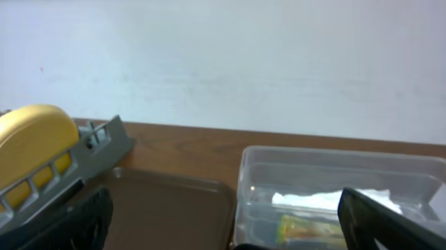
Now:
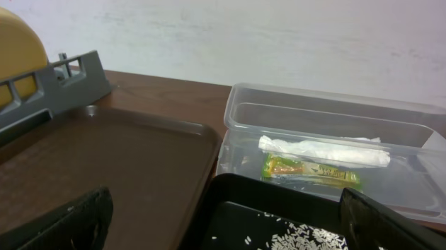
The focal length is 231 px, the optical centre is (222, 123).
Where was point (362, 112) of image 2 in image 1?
[368, 167]
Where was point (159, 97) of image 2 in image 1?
[177, 150]
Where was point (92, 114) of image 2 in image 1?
[119, 175]
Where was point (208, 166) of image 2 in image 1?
[227, 225]
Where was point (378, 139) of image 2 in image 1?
[387, 191]
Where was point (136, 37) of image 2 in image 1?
[152, 93]
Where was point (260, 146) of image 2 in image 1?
[273, 204]
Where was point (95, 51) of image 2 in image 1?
[118, 116]
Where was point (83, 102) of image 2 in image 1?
[109, 164]
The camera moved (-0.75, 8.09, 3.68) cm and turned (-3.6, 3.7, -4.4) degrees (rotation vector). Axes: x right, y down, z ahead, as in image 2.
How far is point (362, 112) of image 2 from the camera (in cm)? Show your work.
In image 1: (368, 167)
Lens distortion: small
Corrected for the turn = (368, 167) rotated by (3.6, -3.7, 4.4) degrees = (343, 161)
Shift in y = 161 − 112 = 49 px
Pixels from centre = 161 − 123 = 38 px
Depth = (focal length × move down − pixels from centre × move ahead) ÷ shift = (231 × 8.09 − 38 × 3.68) ÷ 49 = (1868.79 − 139.84) ÷ 49 = 1728.95 ÷ 49 = 35.3 cm
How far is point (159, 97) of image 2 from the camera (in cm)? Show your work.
In image 1: (177, 150)
Lens distortion: small
Corrected for the turn = (177, 150) rotated by (3.6, -3.7, 4.4) degrees = (160, 132)
Shift in y = 132 − 97 = 35 px
Pixels from centre = 132 − 123 = 9 px
Depth = (focal length × move down − pixels from centre × move ahead) ÷ shift = (231 × 8.09 − 9 × 3.68) ÷ 35 = (1868.79 − 33.12) ÷ 35 = 1835.67 ÷ 35 = 52.4 cm
